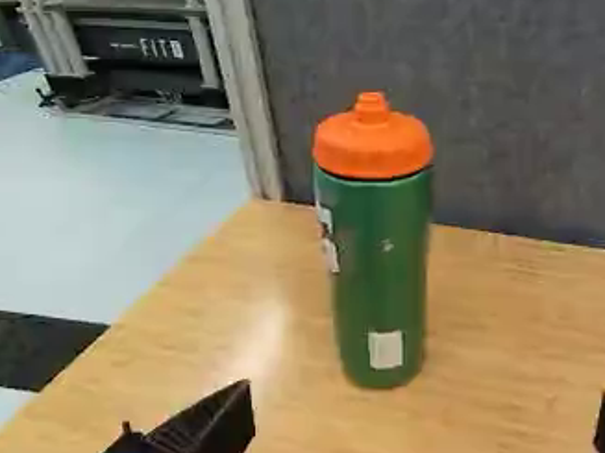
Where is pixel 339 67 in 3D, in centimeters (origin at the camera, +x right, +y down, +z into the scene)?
(4.5, -17.3, 52.7)

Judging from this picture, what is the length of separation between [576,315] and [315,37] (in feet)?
1.32

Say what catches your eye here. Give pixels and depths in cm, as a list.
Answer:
- bottle (382, 272): 27.8 cm

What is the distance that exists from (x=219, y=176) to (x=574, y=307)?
84.72 inches

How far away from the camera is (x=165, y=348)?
0.43 metres

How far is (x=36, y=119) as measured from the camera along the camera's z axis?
3391 mm

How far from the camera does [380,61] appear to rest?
1.650ft

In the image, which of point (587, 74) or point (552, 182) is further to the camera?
point (552, 182)

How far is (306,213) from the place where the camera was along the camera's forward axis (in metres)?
0.60

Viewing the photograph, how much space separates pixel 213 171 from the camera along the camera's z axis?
8.127 ft

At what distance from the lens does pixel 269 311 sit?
45.1 cm

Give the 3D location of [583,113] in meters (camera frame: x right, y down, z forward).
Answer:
(0.289, -0.123, 0.426)

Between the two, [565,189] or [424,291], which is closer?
[424,291]

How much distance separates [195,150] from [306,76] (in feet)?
7.39

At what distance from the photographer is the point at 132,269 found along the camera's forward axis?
182.7 centimetres

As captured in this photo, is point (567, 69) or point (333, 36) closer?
point (567, 69)

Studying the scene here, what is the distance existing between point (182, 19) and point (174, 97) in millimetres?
704

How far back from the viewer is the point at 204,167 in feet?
8.29
